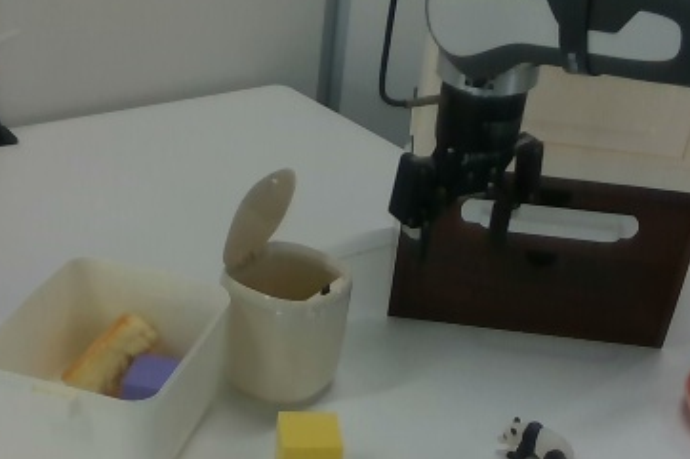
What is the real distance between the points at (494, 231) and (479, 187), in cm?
7.2
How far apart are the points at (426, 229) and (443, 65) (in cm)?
14.7
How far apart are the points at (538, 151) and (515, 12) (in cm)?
28.3
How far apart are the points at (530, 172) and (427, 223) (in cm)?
11.3
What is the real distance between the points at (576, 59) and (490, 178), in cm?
28.6
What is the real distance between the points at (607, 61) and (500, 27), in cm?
8.6
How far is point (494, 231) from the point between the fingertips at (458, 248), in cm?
4.3
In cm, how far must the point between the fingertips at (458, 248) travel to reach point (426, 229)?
6.1
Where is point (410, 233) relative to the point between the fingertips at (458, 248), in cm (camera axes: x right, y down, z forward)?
-4.8, -1.0, -3.6
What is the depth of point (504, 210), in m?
1.090
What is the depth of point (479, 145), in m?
0.995
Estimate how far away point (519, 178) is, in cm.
109.3
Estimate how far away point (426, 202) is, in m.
1.055
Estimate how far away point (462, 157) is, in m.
1.020
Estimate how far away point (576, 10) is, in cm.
75.1
